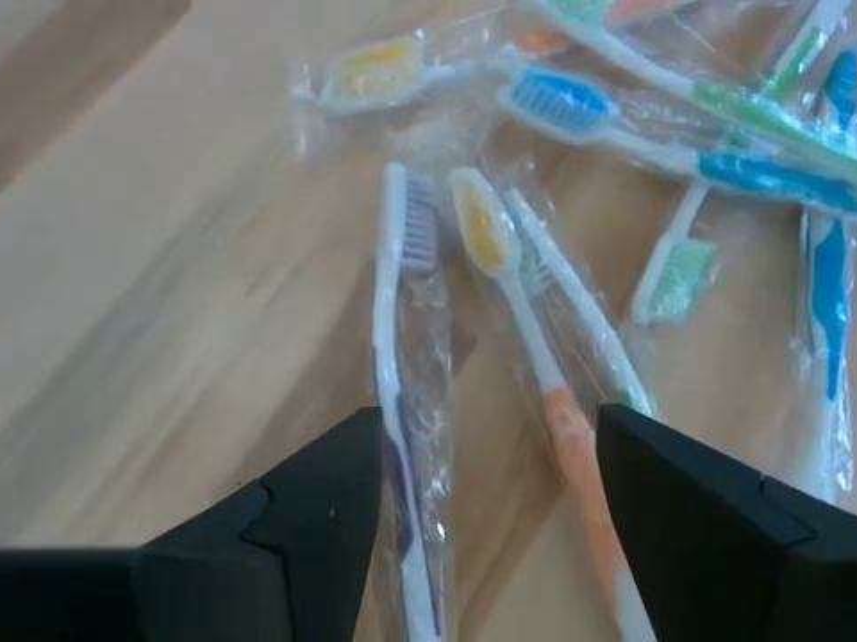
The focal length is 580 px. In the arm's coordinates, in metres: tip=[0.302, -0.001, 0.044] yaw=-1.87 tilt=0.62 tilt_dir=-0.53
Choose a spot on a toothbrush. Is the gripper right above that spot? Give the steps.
Toothbrush: pixel (407, 252)
Going straight down, the gripper lands at: (452, 442)
Error right in the image ≈ -0.013 m
Error up in the image ≈ 0.052 m
Image right, in the arm's axes = (cos(yaw), sin(yaw)) = (cos(-1.87), sin(-1.87)) = (-0.295, -0.956)
Image up, in the arm's axes = (-sin(yaw), cos(yaw)) = (0.956, -0.295)
Move = error right · image right + error up · image up = -0.013 · (-0.295, -0.956) + 0.052 · (0.956, -0.295) = (0.054, -0.003) m
Goal = tip + move = (0.302, -0.001) + (0.054, -0.003) = (0.356, -0.004) m
Length of the move = √(0.054² + (-0.003)²) = 0.054 m
Lined up (within 0.02 m)? 0.054 ≥ 0.02, so no
